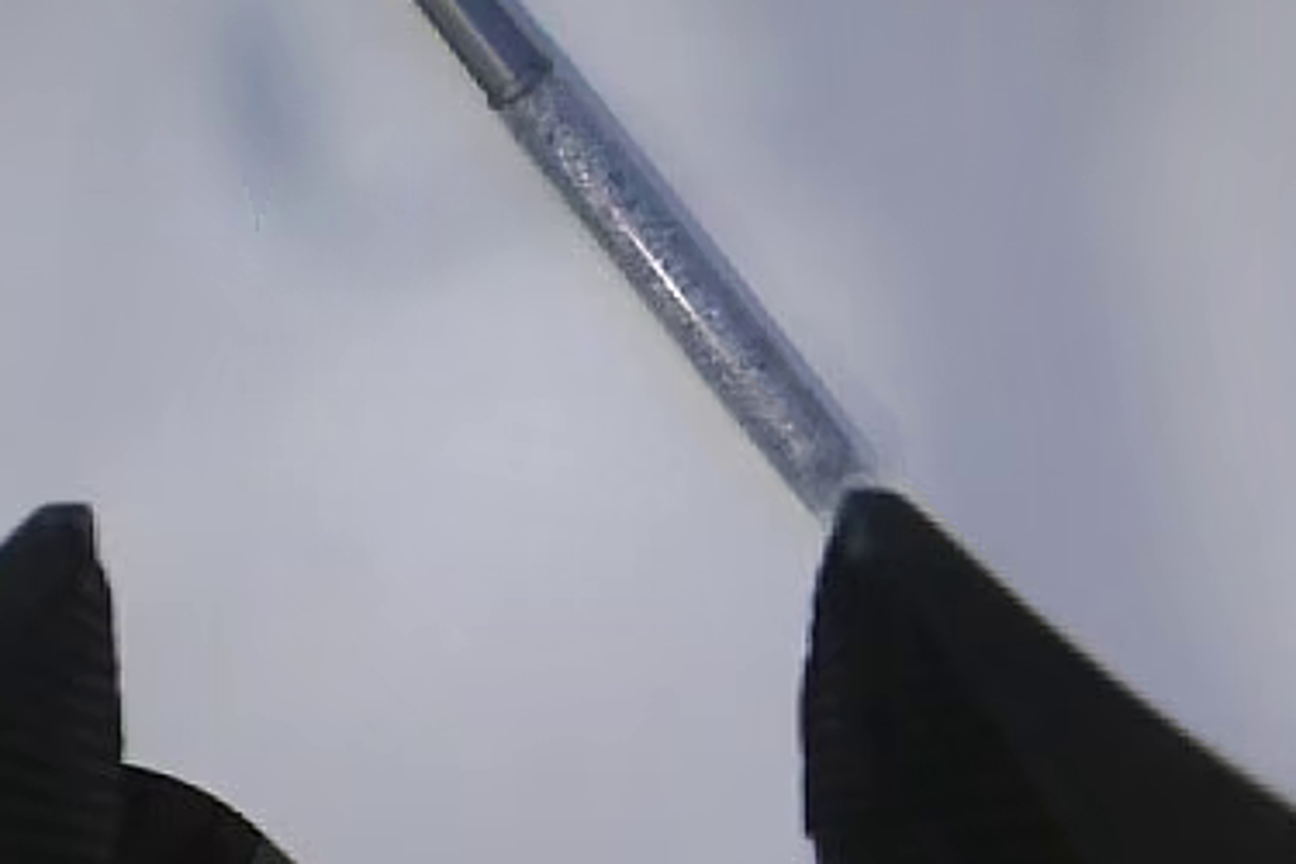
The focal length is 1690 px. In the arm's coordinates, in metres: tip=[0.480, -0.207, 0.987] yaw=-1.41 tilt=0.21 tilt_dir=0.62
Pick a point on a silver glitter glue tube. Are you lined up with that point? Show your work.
Silver glitter glue tube: pixel (565, 126)
Spot straight below the gripper: (526, 89)
Offset right in the image: about 0.007 m
Offset up in the image: about -0.006 m
Image right, in the arm's axes = (cos(yaw), sin(yaw)) = (cos(-1.41), sin(-1.41)) = (0.160, -0.987)
Image up, in the arm's axes = (-sin(yaw), cos(yaw)) = (0.987, 0.160)
Move = offset right * image right + offset up * image up = 0.007 * (0.160, -0.987) + (-0.006) * (0.987, 0.160) = (-0.005, -0.008) m
Goal = tip + move = (0.480, -0.207) + (-0.005, -0.008) = (0.475, -0.215) m
Length of the move = sqrt((-0.005)^2 + (-0.008)^2) = 0.009 m
Lined up (within 0.02 m)? 0.009 < 0.02, so yes
